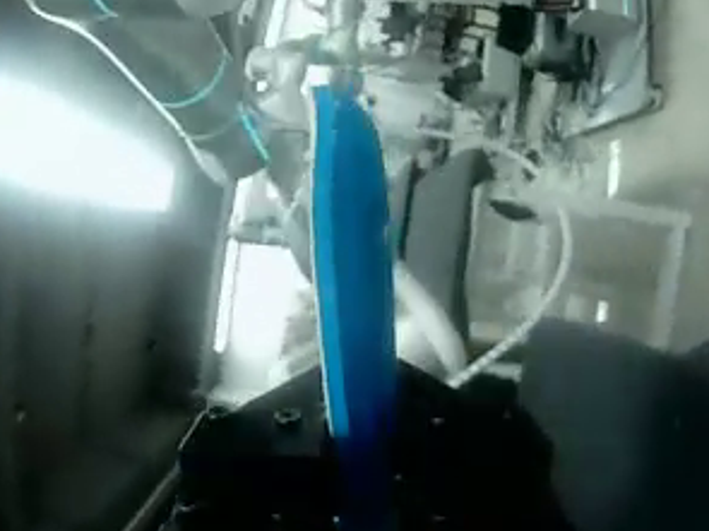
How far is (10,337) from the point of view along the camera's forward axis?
112.76 inches

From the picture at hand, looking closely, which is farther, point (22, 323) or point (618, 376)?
point (22, 323)

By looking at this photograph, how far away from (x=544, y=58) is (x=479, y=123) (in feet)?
5.884

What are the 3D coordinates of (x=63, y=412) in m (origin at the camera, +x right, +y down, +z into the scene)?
(-2.437, 1.335, 3.695)

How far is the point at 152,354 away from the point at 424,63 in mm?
4391

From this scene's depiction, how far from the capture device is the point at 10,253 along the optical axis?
9.211ft

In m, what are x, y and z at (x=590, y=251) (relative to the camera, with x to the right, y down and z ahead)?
(0.950, -0.034, 1.907)

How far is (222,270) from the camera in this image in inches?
236.68

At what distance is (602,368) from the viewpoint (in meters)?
0.471

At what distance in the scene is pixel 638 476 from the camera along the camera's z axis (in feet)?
1.195

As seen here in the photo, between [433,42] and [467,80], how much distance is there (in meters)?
0.499

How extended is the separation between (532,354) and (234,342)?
595.9 centimetres

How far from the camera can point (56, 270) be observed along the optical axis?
340.3cm

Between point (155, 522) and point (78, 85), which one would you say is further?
point (155, 522)

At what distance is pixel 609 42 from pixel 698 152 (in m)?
0.646

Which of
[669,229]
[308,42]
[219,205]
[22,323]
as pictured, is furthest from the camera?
[219,205]

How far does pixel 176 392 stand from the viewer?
20.152 ft

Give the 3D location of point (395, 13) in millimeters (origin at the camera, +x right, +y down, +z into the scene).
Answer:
(289, -1769, 3264)

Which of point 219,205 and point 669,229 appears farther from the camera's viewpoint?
point 219,205

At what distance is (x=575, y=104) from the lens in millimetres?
1981

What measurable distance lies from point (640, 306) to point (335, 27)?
1414mm

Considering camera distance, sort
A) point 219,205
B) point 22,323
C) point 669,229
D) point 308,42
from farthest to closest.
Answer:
point 219,205
point 22,323
point 308,42
point 669,229

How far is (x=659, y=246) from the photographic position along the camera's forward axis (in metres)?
1.424
